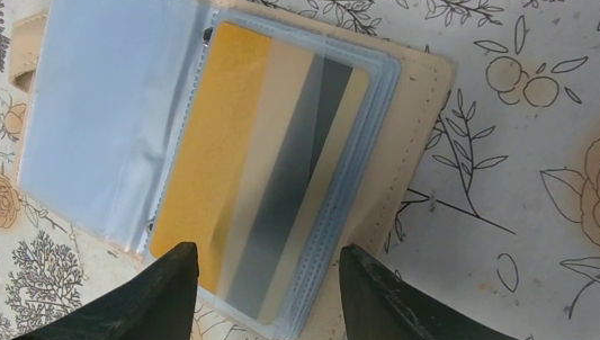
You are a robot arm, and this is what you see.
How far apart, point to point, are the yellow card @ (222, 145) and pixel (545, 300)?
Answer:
10.7 cm.
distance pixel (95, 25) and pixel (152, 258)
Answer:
9.1 cm.
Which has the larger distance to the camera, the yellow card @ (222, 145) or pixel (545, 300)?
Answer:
The yellow card @ (222, 145).
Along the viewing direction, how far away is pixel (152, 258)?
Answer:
18.0 cm.
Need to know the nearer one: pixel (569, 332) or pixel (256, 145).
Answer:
Pixel (569, 332).
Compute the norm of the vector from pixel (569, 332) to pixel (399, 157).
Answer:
6.6 cm.
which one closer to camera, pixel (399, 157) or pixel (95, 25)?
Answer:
Pixel (399, 157).
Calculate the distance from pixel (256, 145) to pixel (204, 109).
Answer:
2.4 cm.
